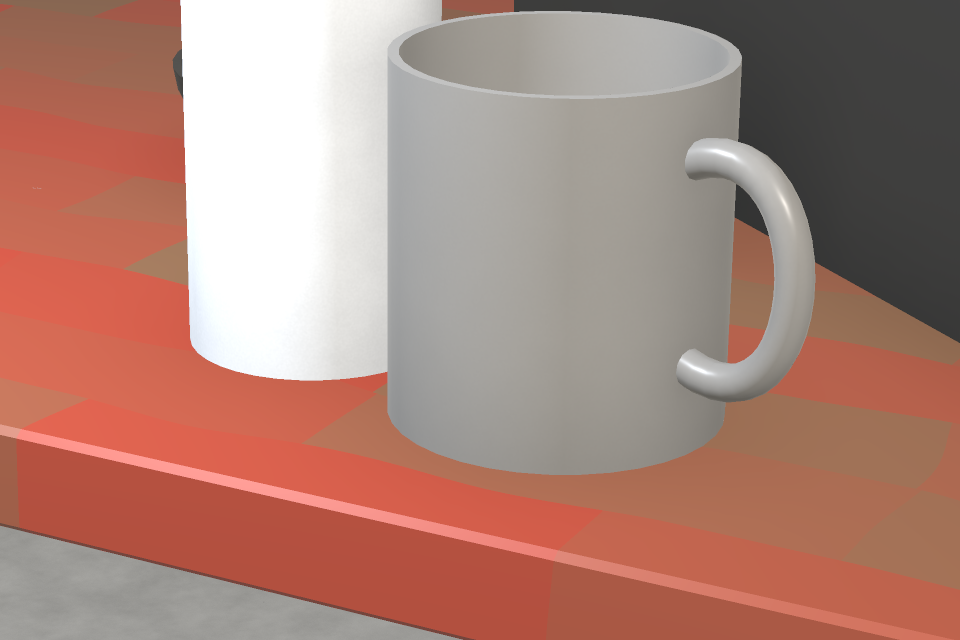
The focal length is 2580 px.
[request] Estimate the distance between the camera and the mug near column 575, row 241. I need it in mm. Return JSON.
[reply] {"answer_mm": 638}
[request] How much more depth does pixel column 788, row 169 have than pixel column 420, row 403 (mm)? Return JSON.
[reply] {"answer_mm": 156}
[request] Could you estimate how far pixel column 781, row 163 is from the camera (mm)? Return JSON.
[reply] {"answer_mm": 831}
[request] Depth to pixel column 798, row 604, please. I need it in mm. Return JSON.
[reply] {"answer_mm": 592}
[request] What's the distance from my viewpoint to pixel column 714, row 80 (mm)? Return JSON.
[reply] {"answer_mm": 643}
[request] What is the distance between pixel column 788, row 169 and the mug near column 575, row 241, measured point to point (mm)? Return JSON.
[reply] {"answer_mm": 206}
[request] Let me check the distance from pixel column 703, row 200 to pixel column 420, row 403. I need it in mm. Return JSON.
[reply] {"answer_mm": 91}
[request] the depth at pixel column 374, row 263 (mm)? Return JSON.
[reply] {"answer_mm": 713}
